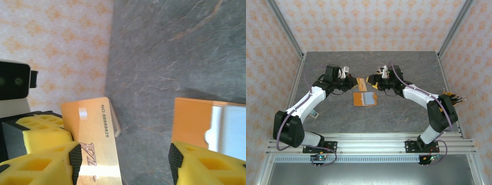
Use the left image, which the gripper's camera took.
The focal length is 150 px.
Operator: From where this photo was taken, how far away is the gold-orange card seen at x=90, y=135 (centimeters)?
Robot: Roughly 12.3 cm
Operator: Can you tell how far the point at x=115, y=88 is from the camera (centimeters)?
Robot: Roughly 54.2 cm
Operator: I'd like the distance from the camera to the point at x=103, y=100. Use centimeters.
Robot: Roughly 11.6 cm
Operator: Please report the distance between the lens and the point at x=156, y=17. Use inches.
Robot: Roughly 13.8 in
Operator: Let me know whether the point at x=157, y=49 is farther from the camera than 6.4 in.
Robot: Yes
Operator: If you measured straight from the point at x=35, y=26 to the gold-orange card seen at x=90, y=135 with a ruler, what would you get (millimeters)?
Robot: Roughly 596 mm
